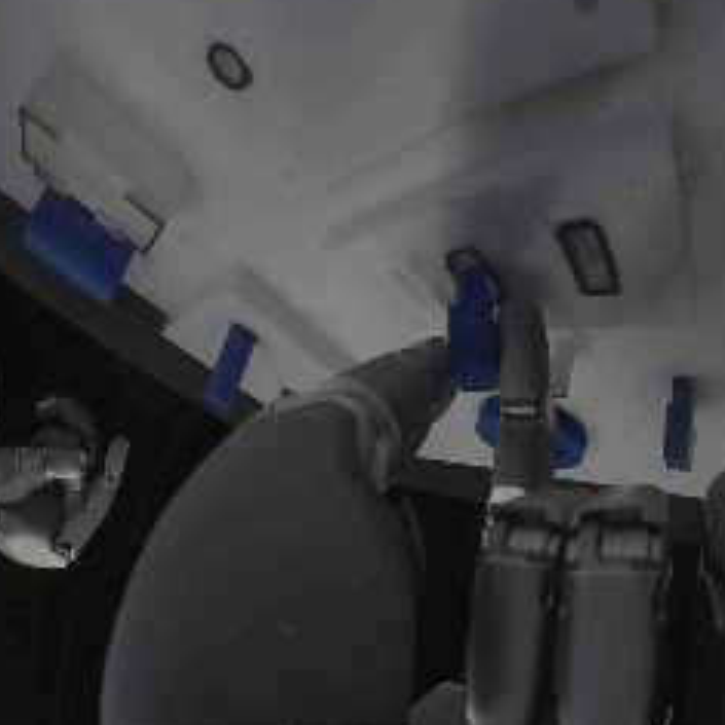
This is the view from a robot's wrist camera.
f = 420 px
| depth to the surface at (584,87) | 73 millimetres. |
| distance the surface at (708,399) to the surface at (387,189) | 132 millimetres. |
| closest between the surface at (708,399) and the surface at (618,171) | The surface at (618,171). |
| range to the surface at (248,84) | 102 millimetres. |
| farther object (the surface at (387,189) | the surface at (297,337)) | The surface at (297,337). |
